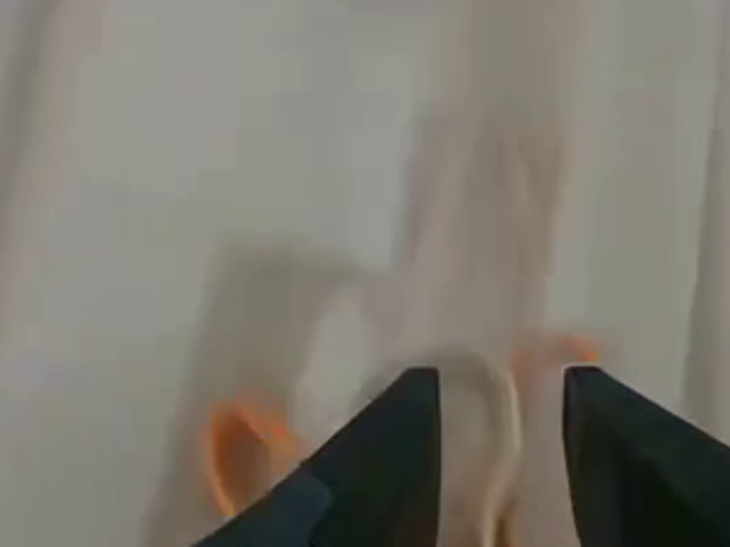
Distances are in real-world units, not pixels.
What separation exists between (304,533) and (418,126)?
0.163 m

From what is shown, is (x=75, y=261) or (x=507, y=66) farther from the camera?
(x=507, y=66)

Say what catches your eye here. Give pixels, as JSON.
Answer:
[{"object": "tan band", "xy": [492, 528]}]

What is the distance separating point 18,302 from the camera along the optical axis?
0.639ft

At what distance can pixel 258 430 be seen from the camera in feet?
0.640

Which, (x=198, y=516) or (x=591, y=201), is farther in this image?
(x=591, y=201)

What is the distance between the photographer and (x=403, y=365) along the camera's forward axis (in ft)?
0.661

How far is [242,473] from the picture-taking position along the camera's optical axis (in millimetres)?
193

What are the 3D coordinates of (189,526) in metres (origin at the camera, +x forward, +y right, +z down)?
(0.190, -0.041, 0.060)

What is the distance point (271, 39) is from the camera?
213mm

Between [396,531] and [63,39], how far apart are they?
18.2cm

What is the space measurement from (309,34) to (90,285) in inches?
3.44

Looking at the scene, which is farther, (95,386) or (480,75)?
(480,75)

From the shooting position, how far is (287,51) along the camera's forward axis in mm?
213

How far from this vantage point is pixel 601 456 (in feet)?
0.287

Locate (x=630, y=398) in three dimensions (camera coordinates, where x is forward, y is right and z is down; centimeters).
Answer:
(9.3, 3.2, 1.5)

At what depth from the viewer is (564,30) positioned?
0.223 meters
